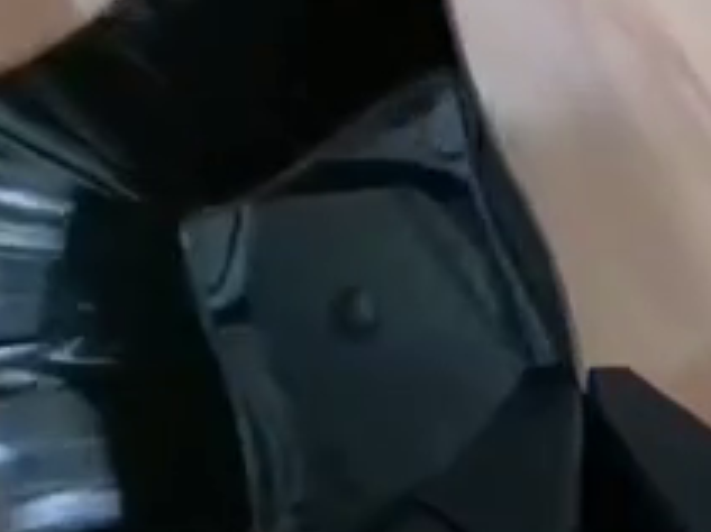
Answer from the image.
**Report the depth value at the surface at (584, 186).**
Approximately 15.0 centimetres.

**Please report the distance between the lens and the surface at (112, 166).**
Approximately 15.3 centimetres.

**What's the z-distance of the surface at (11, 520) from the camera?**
Approximately 15.4 centimetres.

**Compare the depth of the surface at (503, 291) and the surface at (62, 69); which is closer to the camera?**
The surface at (503, 291).

